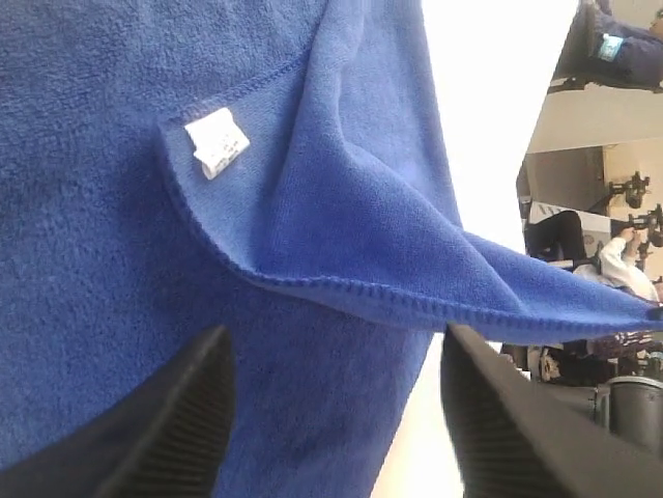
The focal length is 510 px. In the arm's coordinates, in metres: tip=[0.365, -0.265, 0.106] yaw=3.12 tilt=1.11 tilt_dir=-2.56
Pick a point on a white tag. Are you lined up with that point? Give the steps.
White tag: at (220, 140)
Spot straight below the gripper: (127, 351)
Gap right in the image: about 0.026 m
Gap up in the image: about 0.075 m
Image right, in the arm's axes = (cos(yaw), sin(yaw)) = (cos(3.12), sin(3.12)) = (-1.000, 0.022)
Image up, in the arm's axes = (-sin(yaw), cos(yaw)) = (-0.022, -1.000)
Move = gap right * image right + gap up * image up = 0.026 * (-1.000, 0.022) + 0.075 * (-0.022, -1.000) = (-0.028, -0.074) m
New position = tip + move = (0.365, -0.265) + (-0.028, -0.074) = (0.337, -0.339) m
Distance to move = sqrt((-0.028)^2 + (-0.074)^2) = 0.079 m
Lined up (within 0.02 m)? 0.079 >= 0.02, so no
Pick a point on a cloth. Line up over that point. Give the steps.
Cloth: at (325, 248)
Spot straight below the gripper: (127, 351)
Gap right in the image: about 0.067 m
Gap up in the image: about 0.037 m
Image right, in the arm's axes = (cos(yaw), sin(yaw)) = (cos(3.12), sin(3.12)) = (-1.000, 0.022)
Image up, in the arm's axes = (-sin(yaw), cos(yaw)) = (-0.022, -1.000)
Move = gap right * image right + gap up * image up = 0.067 * (-1.000, 0.022) + 0.037 * (-0.022, -1.000) = (-0.068, -0.036) m
New position = tip + move = (0.365, -0.265) + (-0.068, -0.036) = (0.297, -0.301) m
Distance to move = sqrt((-0.068)^2 + (-0.036)^2) = 0.077 m
Lined up before moving (within 0.02 m)? 0.077 >= 0.02, so no
